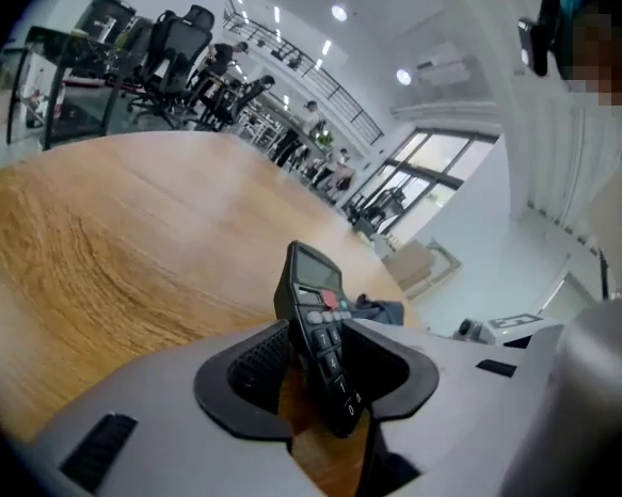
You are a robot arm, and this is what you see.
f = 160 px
<question>How far is the spot at (412, 260) from the spot at (405, 162)? In cm, please.</question>
<answer>The spot at (412, 260) and the spot at (405, 162) sit about 371 centimeters from each other.</answer>
<question>What distance is the spot at (412, 260) from the camera at? In cm, please.</question>
<answer>The z-distance from the camera to the spot at (412, 260) is 253 centimeters.</answer>
<question>Which of the spot at (394, 122) and the spot at (405, 162) is at the front, depth-wise?</question>
<answer>Out of the spot at (394, 122) and the spot at (405, 162), closest to the camera is the spot at (405, 162).</answer>
<question>Am I right that the spot at (330, 222) is closer to the camera than the spot at (311, 174), or not? (yes/no)</question>
<answer>Yes</answer>
<question>The spot at (420, 165) from the spot at (330, 222), distance? In cm, please.</question>
<answer>Taking depth into account, the spot at (420, 165) and the spot at (330, 222) are 503 centimeters apart.</answer>
<question>distance camera the spot at (420, 165)
In cm, please.</question>
<answer>From the look of it, the spot at (420, 165) is 384 centimeters from the camera.</answer>
<question>What's the range from the camera to the spot at (372, 317)? In cm, please.</question>
<answer>The z-distance from the camera to the spot at (372, 317) is 21 centimeters.</answer>
<question>Let me check the distance from the spot at (311, 174) to the spot at (372, 317). In cm, please.</question>
<answer>The distance of the spot at (311, 174) from the spot at (372, 317) is about 600 centimeters.</answer>
